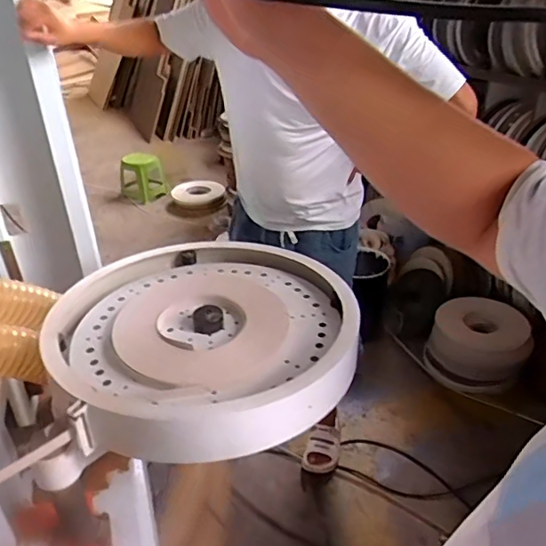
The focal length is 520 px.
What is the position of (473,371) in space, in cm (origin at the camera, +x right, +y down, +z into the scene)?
(86.6, 42.4, 225.1)

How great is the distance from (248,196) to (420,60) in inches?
21.65

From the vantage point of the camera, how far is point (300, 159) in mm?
1332

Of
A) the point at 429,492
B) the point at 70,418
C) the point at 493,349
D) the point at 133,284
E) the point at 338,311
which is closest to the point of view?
the point at 70,418

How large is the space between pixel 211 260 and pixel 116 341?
37.6cm

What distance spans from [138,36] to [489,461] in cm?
187.2

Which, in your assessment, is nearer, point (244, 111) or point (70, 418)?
point (70, 418)

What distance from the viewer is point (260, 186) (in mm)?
1409

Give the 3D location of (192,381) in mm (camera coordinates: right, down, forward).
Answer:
(-159, 215, 1029)

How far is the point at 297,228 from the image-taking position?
4.904ft

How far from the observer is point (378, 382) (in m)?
2.27

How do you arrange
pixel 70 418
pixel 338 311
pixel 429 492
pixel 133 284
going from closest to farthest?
pixel 70 418 → pixel 338 311 → pixel 133 284 → pixel 429 492

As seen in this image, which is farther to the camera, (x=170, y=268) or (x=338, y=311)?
(x=170, y=268)

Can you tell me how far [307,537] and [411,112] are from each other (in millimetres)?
1605

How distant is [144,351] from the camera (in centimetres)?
108.8

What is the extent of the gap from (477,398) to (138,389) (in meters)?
1.67

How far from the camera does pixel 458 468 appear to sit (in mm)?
1955

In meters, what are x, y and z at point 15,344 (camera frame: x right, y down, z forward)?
(-0.535, 0.149, 1.082)

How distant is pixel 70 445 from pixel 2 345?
0.31m

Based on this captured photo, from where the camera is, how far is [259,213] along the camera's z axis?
1477 mm

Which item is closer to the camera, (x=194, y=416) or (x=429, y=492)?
(x=194, y=416)

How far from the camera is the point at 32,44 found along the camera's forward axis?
1150mm

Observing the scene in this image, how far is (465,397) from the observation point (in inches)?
86.79
